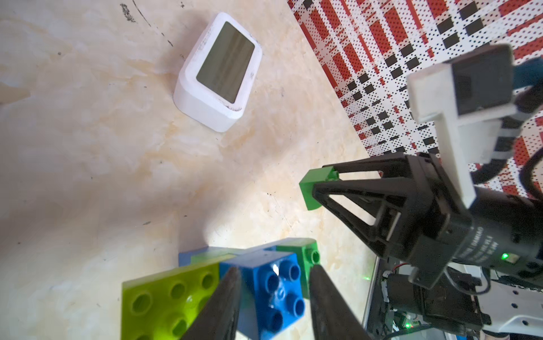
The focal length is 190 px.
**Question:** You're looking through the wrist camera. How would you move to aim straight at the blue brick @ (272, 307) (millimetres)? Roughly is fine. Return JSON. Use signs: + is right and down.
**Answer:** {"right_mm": -1, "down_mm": 11}

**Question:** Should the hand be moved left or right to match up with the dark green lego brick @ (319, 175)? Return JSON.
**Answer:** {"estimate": "right"}

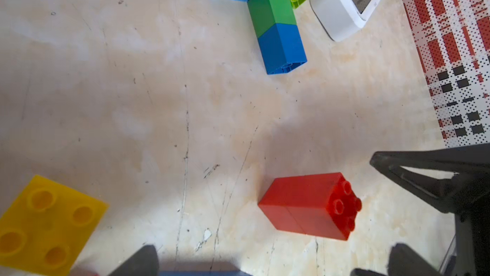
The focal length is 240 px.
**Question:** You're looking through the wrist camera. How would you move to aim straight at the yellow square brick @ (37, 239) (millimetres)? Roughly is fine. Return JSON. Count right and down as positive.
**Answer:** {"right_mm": -97, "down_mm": -4}

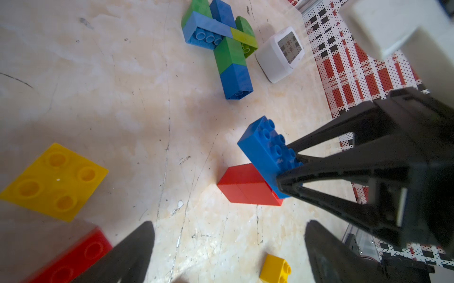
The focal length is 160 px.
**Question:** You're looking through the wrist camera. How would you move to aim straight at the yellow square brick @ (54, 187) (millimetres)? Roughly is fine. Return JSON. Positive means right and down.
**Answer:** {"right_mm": -97, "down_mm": -27}

